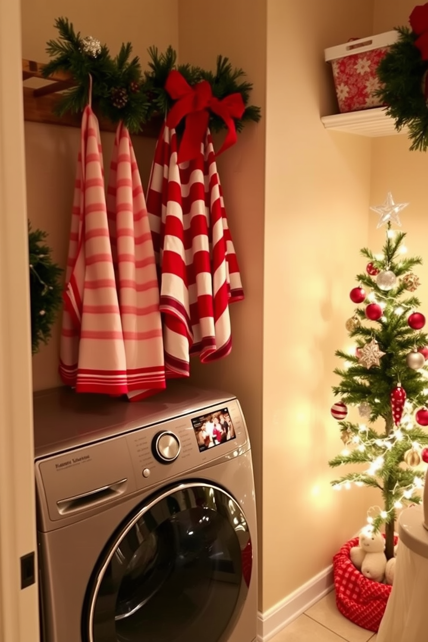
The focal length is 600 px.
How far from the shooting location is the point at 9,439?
2.88 ft

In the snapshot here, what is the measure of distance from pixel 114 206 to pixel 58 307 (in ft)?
1.63

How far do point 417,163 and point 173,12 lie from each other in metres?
1.02

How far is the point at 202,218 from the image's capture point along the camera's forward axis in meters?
1.78

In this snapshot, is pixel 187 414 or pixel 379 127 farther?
pixel 379 127

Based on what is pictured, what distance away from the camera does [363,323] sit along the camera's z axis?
2328mm

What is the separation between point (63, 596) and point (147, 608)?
0.35 meters

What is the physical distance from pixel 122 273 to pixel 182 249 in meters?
0.21

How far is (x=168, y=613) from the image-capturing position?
1.60 meters

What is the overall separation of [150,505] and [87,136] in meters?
0.98

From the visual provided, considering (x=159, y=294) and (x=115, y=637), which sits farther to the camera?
(x=159, y=294)

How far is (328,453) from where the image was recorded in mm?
2242

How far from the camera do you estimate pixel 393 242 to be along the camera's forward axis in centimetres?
200

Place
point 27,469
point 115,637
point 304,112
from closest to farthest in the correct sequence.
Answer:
1. point 27,469
2. point 115,637
3. point 304,112

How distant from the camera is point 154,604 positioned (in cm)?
158

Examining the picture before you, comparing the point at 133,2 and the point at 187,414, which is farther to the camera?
the point at 133,2

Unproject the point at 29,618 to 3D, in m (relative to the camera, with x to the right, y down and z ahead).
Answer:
(-0.29, 0.47, 0.95)

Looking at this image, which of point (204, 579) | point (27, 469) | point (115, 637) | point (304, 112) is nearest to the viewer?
point (27, 469)

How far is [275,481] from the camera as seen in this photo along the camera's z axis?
201 cm

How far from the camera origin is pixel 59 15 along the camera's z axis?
5.68 feet

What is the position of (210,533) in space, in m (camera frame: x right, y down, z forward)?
(-0.01, 0.58, 1.63)

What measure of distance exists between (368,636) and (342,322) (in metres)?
1.10

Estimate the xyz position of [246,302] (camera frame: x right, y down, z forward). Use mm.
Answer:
(104, -61, 1935)
